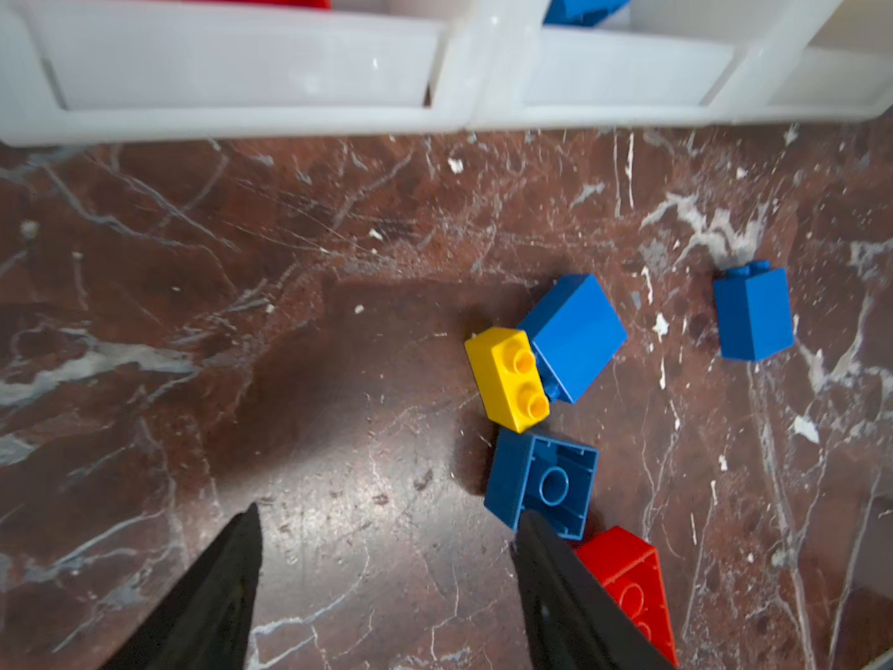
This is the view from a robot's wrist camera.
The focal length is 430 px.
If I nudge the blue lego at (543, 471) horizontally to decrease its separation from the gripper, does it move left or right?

Left.

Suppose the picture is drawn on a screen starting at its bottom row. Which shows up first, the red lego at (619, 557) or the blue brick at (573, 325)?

The red lego.

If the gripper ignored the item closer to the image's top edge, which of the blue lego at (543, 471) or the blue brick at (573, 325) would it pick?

The blue lego.

